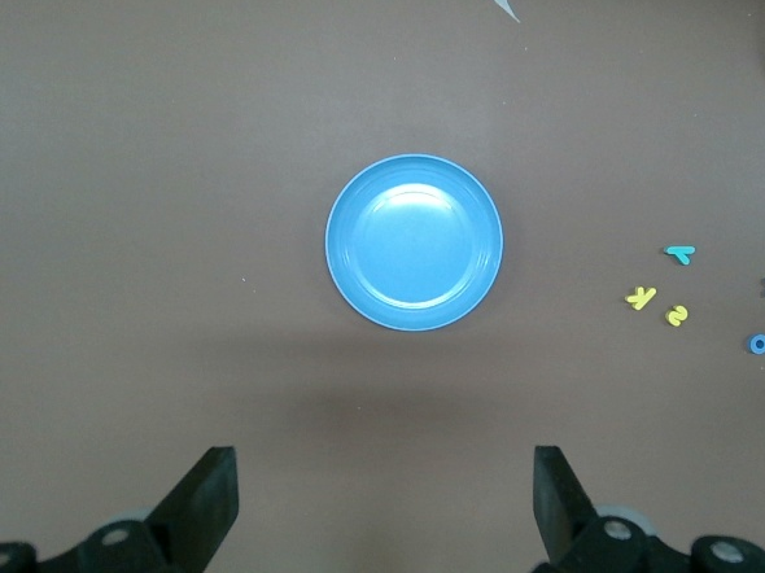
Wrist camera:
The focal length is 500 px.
In your own frame, how far and which ways do you need to move to touch the blue plate at [412, 232]? 0.003 meters to the right, 0.066 meters up, 0.419 meters forward
